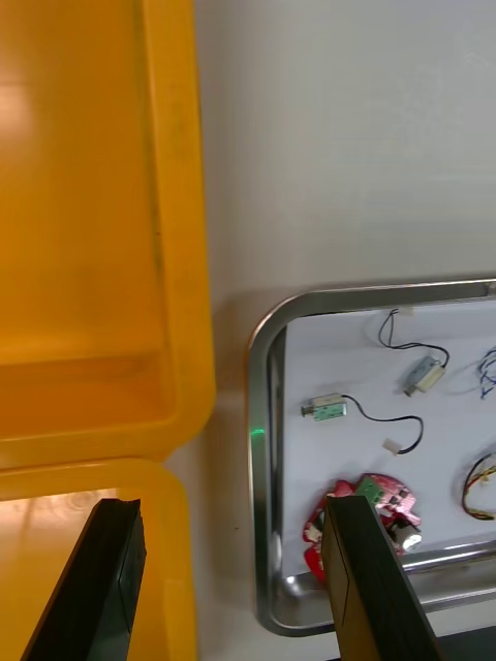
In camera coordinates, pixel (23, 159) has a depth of 7.5 inches.
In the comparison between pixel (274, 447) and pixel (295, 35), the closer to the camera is pixel (295, 35).
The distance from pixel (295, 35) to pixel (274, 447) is 9.1 inches.
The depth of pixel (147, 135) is 7.7 inches.
